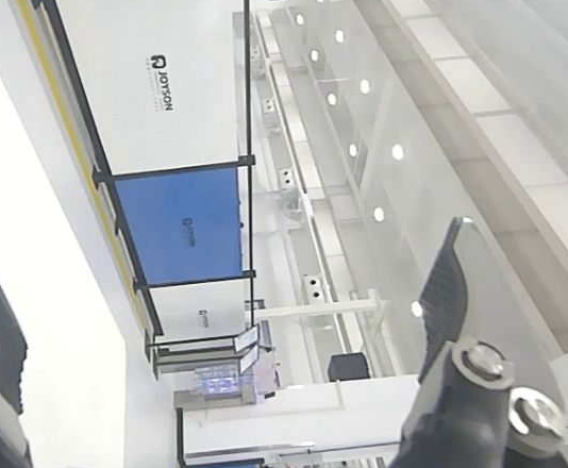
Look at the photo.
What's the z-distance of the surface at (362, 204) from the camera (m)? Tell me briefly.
5.95 meters or so.

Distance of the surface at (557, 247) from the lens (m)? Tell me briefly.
Estimated at 3.49 meters.

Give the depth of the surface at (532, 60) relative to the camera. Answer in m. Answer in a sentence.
The camera is 3.89 meters from the surface at (532, 60).

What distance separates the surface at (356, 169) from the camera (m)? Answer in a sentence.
The camera is 6.12 meters from the surface at (356, 169).

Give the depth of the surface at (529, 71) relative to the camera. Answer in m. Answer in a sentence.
The surface at (529, 71) sits about 3.92 meters away.

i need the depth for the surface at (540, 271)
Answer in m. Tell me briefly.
3.89 meters from the camera.

